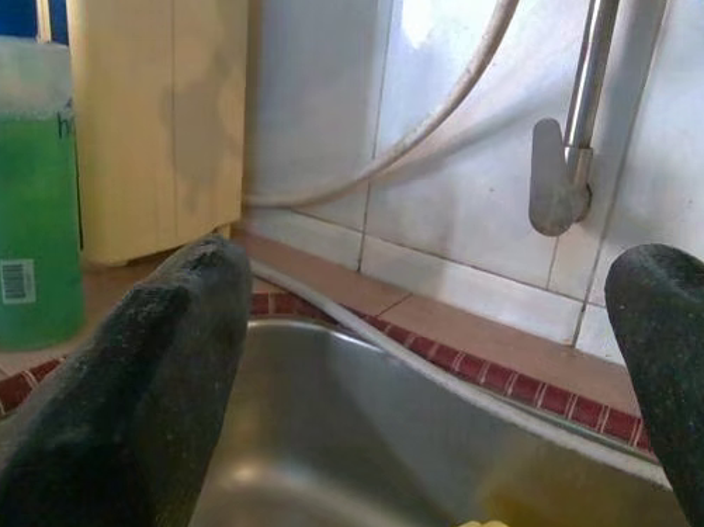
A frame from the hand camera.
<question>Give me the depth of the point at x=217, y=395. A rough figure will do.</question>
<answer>Approximately 8 centimetres.</answer>
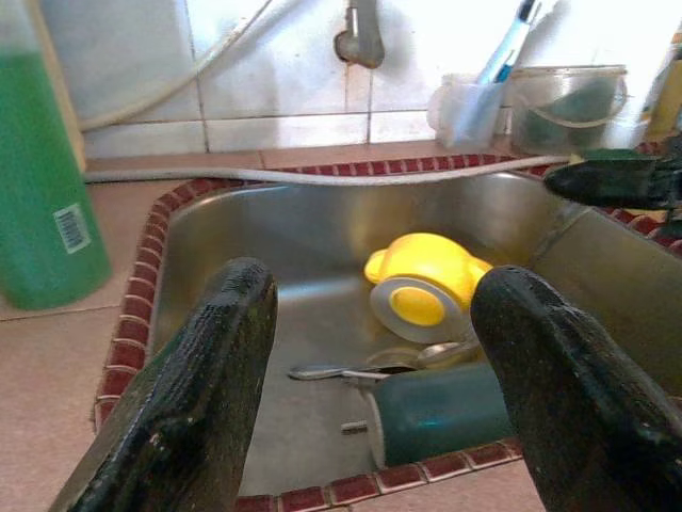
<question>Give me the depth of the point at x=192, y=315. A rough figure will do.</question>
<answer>Approximately 7 centimetres.</answer>
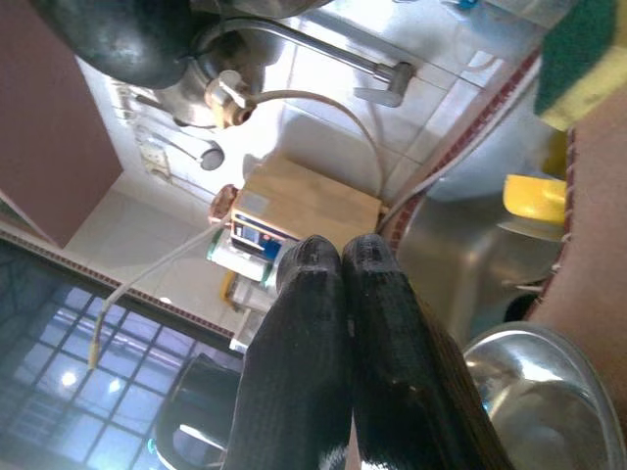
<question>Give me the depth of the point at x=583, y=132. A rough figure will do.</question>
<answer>Approximately 26 centimetres.</answer>
